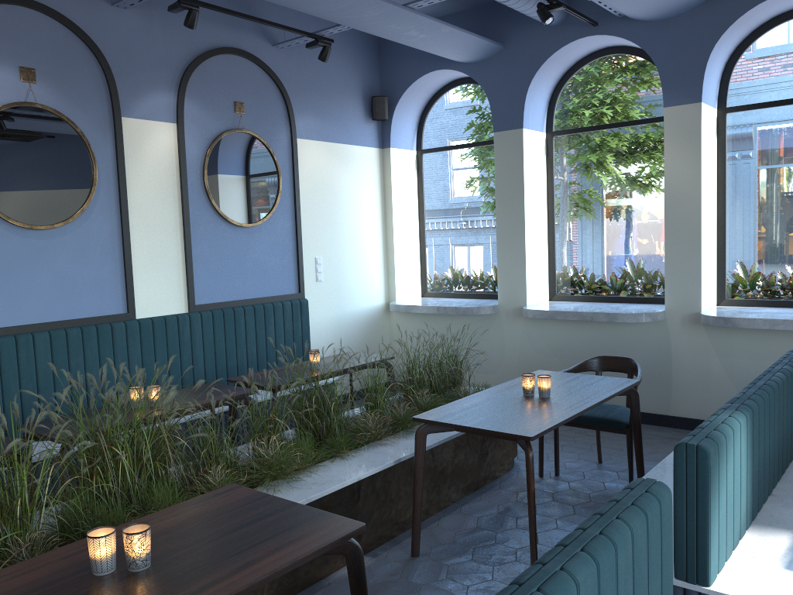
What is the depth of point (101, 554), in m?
1.961
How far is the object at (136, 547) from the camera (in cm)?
201.6
